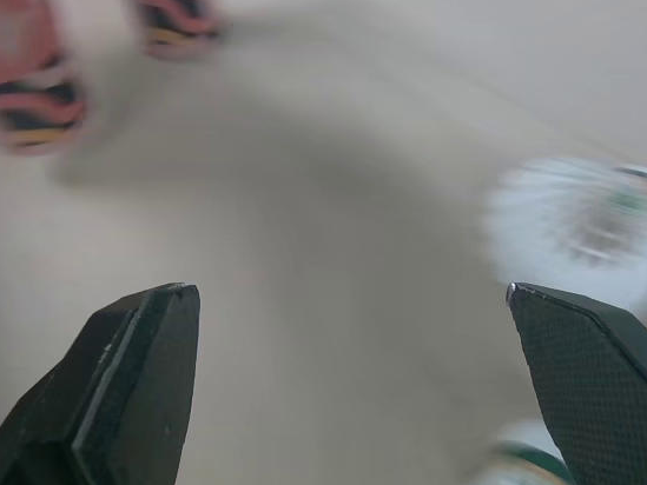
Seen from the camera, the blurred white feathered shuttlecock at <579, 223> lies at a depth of 18.9 centimeters.
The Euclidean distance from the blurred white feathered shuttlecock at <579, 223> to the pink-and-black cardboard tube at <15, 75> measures 24.2 centimeters.
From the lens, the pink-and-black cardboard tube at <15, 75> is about 19.0 centimeters away.
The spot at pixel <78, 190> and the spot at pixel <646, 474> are 24.4 centimeters apart.
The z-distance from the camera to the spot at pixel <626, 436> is 6.6 centimeters.
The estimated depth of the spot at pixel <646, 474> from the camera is 6.2 centimeters.
